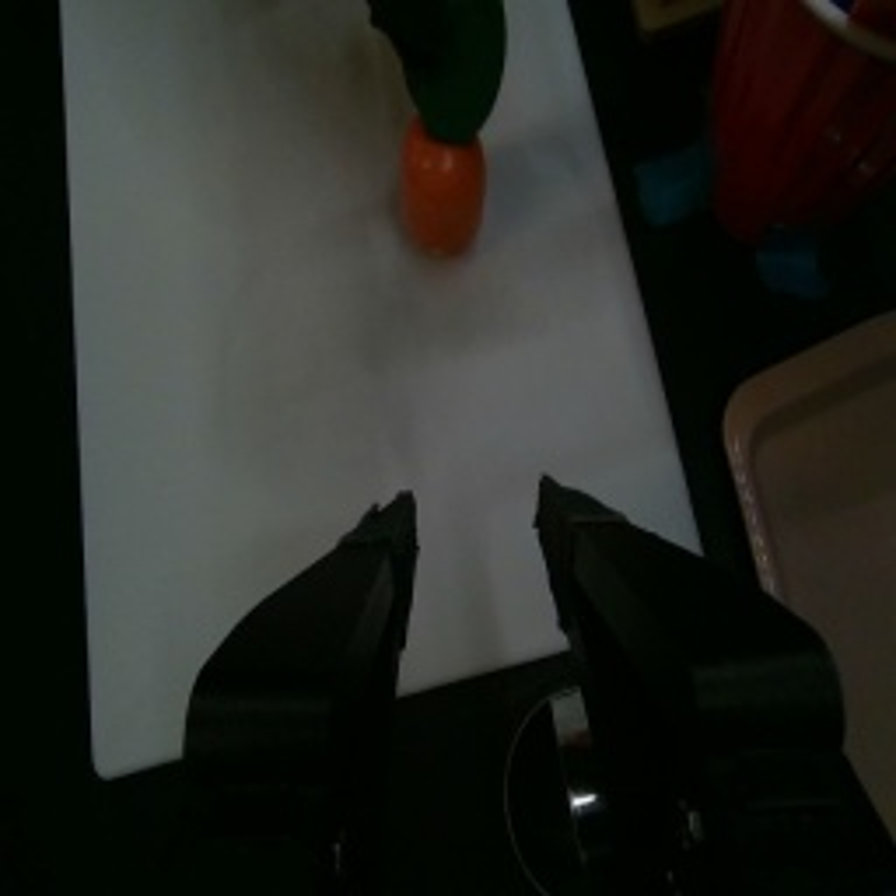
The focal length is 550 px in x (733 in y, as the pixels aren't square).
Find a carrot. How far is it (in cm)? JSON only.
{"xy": [435, 183], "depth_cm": 23.2}
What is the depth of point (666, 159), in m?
0.270
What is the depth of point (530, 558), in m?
0.245
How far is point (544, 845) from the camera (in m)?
0.227
